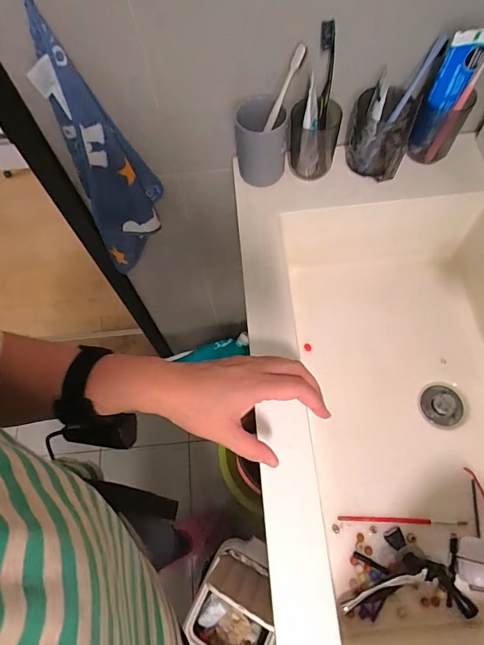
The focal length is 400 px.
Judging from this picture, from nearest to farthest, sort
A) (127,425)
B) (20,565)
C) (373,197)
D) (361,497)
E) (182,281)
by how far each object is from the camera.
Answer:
(20,565), (127,425), (361,497), (373,197), (182,281)

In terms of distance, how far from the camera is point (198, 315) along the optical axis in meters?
1.139

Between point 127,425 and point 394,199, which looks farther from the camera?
point 394,199

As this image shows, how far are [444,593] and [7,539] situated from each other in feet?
1.721

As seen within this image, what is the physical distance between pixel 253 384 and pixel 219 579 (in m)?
0.685

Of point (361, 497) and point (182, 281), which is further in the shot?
point (182, 281)

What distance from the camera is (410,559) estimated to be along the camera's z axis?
508mm

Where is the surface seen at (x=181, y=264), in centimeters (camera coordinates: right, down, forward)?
(-15.1, -14.4, 98.9)

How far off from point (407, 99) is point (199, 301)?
0.685 meters

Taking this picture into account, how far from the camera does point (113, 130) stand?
0.589 meters

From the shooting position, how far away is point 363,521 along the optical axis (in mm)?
539

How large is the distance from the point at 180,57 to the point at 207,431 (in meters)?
0.659

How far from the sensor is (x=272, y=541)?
1.443 feet

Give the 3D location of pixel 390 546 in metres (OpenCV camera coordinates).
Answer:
(0.194, 0.294, 0.522)

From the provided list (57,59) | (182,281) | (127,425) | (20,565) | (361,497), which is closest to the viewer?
(20,565)

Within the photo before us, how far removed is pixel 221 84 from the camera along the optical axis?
81.9 centimetres

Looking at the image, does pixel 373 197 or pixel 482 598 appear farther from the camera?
pixel 373 197

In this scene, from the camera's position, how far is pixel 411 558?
0.509 metres

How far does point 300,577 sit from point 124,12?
770 mm

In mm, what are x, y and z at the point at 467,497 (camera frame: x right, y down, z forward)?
(311, 240, 549)

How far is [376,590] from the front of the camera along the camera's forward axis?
1.621ft

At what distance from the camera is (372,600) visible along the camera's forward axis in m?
0.496
